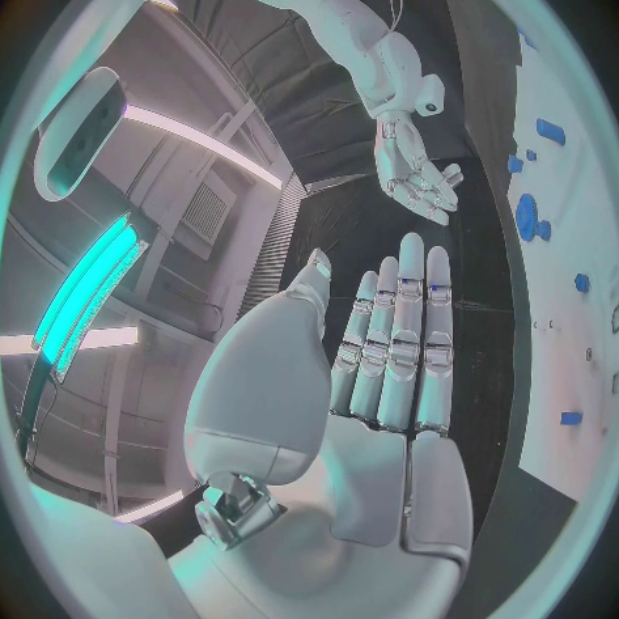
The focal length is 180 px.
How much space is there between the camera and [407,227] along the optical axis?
82.9 cm

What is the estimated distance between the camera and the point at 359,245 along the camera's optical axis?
1.004 m

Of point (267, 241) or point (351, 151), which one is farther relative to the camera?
point (267, 241)

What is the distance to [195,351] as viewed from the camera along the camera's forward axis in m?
1.721

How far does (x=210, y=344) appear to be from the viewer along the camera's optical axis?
1.638 m

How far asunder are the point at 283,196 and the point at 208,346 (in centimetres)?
153.2

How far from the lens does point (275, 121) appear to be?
0.994 metres

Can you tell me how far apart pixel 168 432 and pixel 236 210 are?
226.7cm

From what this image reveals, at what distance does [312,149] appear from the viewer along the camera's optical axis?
3.690 ft

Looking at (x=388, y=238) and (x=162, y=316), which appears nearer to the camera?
(x=388, y=238)

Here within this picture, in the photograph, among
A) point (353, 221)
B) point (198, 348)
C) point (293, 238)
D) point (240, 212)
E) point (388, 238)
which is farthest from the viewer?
point (240, 212)

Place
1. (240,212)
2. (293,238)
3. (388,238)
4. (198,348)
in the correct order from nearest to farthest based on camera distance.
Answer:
(388,238) < (293,238) < (198,348) < (240,212)

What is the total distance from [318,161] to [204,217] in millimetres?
1441

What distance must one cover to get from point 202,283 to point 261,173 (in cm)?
120.1

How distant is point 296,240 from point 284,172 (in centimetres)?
122.6

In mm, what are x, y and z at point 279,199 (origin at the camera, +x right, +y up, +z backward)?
(-352, 1021, -1904)

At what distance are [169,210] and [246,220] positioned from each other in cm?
94.7

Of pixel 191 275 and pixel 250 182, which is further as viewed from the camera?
pixel 250 182

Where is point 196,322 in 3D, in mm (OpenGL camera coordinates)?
(-1328, -119, -1861)

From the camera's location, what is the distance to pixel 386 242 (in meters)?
0.891

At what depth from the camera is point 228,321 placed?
164.5cm

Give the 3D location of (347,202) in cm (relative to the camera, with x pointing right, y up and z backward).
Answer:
(26.8, 61.5, -116.7)

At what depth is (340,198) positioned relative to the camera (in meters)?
1.221
